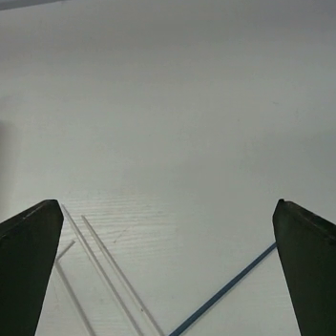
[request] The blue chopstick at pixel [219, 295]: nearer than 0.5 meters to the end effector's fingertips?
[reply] yep
